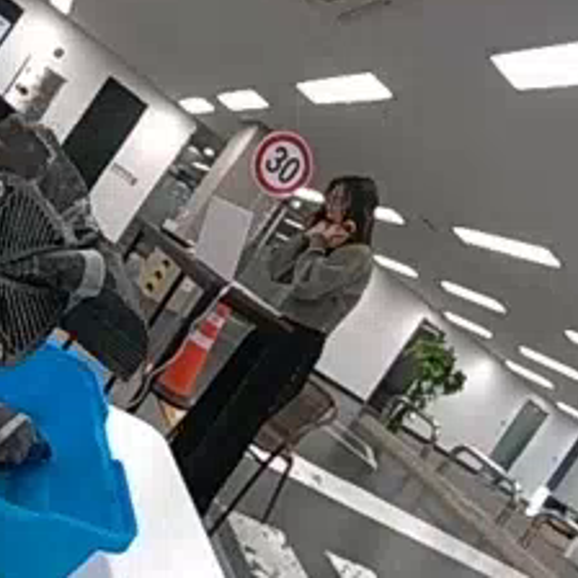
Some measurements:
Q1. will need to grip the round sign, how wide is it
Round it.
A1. My estimate is 0.4m.

